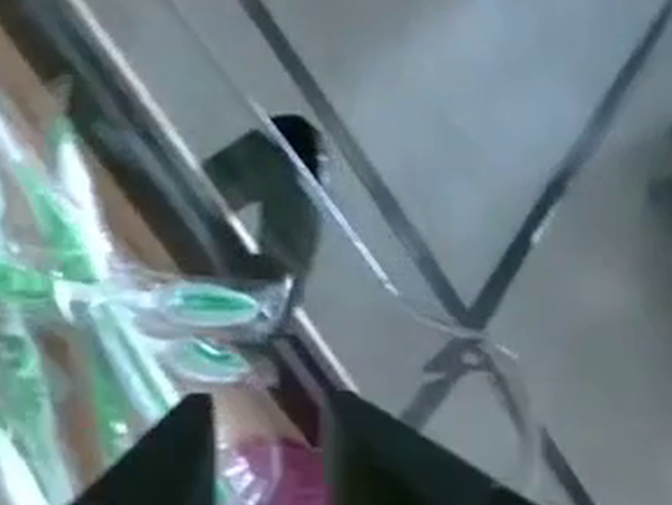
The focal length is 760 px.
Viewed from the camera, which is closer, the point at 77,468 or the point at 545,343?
the point at 77,468

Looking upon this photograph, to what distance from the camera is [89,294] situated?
9.03 inches

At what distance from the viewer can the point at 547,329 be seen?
7.591ft

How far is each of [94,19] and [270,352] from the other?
0.146m

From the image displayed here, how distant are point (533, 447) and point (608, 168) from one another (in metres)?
1.326

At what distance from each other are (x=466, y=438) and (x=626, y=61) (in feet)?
7.410

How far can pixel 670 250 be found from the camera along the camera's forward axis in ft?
10.419

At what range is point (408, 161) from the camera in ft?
6.838

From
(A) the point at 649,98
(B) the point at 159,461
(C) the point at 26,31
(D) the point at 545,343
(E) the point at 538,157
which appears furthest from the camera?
(A) the point at 649,98

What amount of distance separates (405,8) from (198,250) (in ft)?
7.217

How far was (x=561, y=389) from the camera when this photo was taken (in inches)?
89.39

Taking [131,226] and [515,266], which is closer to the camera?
[131,226]

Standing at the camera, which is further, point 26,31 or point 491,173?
point 491,173

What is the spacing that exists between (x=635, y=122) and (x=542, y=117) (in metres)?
0.779

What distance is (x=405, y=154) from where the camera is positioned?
208.4 centimetres

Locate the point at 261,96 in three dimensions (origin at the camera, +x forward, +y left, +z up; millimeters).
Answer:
(1734, 175, 354)

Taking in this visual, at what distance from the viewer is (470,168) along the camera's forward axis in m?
2.311

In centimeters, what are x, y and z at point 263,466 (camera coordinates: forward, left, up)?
(26.9, 2.6, -7.7)

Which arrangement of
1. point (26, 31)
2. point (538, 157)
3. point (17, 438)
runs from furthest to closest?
point (538, 157) > point (26, 31) > point (17, 438)

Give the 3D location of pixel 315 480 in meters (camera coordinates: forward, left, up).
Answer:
(0.284, 0.009, -0.086)

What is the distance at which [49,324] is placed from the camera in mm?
220

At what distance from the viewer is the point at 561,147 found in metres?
2.792

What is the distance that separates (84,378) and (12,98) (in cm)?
10.9
